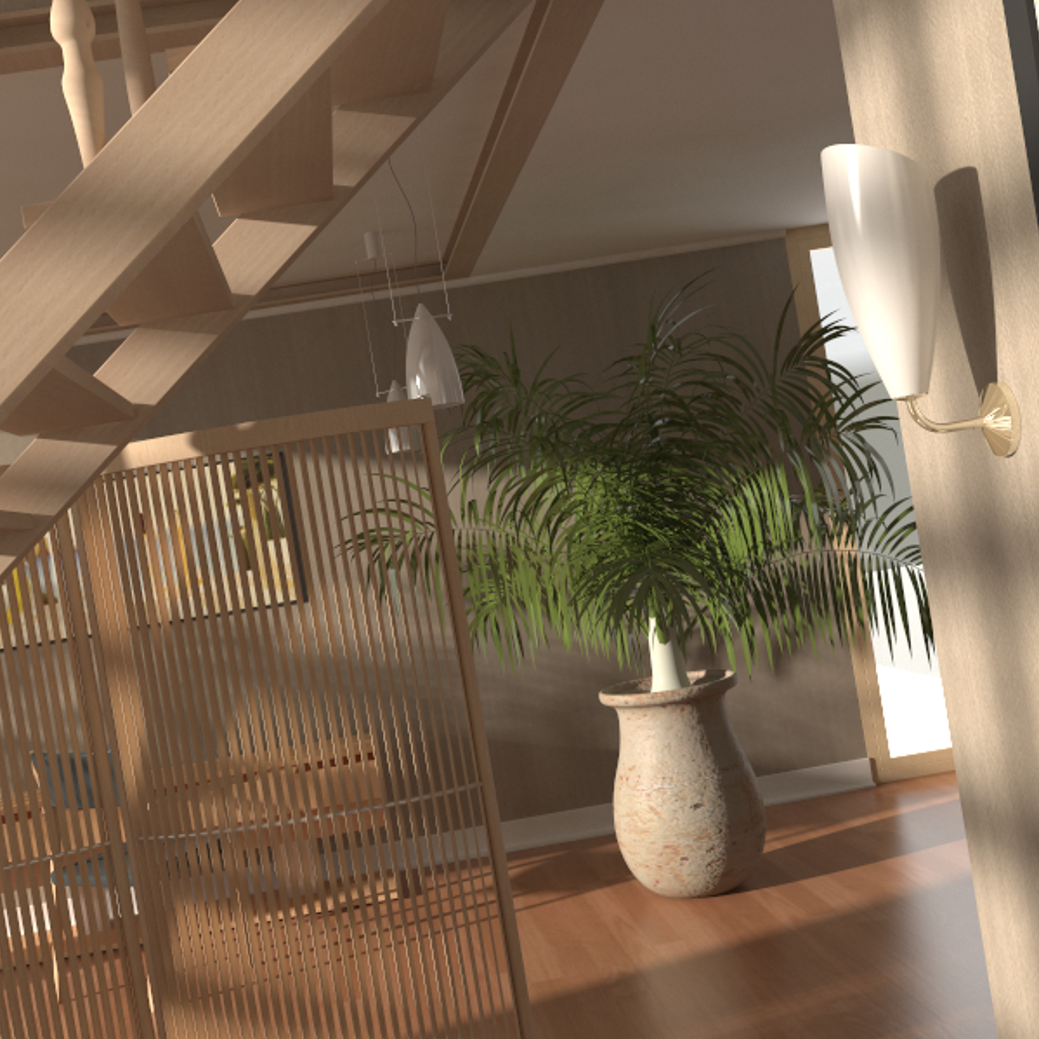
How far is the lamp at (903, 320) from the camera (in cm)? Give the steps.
Endpoints: (869, 145), (993, 451)
Actual span ≈ 35.3 cm
Span in the image = √((993 − 869)² + (451 − 145)²) = 330 px
Focal length ≈ 1540 px
Depth = focal length × actual span / span in the image = 1540 × 35.3 / 330 = 164.7 cm
